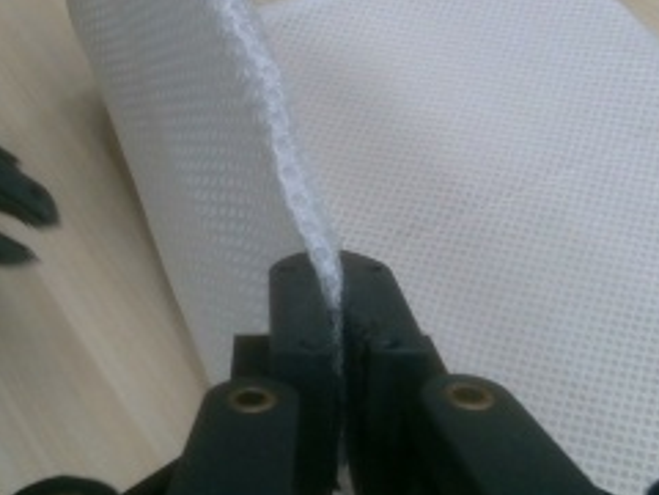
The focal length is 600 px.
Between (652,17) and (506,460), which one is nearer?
(506,460)

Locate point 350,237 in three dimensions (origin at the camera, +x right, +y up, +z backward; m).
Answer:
(0.008, 0.004, -0.249)

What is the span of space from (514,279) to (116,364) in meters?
0.16

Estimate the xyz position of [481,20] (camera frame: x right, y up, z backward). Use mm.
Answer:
(74, 111, -304)

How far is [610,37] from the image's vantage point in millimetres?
303

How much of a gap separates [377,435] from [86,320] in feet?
0.59

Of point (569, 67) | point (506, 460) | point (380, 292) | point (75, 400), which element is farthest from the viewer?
point (569, 67)

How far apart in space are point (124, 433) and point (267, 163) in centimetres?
14.3

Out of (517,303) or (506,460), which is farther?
(517,303)

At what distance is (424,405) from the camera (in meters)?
0.07

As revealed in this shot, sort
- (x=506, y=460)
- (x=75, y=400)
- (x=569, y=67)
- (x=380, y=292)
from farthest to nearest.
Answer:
(x=569, y=67), (x=75, y=400), (x=380, y=292), (x=506, y=460)

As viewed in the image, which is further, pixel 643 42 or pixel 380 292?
pixel 643 42

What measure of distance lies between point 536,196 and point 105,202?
0.605 ft

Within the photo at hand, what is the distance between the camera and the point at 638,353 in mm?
239

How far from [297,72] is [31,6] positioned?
5.64 inches

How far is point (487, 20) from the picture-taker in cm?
30.4

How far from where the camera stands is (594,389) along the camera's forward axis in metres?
0.23

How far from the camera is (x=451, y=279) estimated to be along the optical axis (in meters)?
0.24

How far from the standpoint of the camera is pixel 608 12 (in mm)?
310

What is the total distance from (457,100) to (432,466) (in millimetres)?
240

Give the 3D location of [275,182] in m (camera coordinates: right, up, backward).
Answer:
(-0.010, 0.012, -0.111)

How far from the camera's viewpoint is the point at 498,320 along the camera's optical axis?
0.24 meters

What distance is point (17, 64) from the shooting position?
0.912 ft
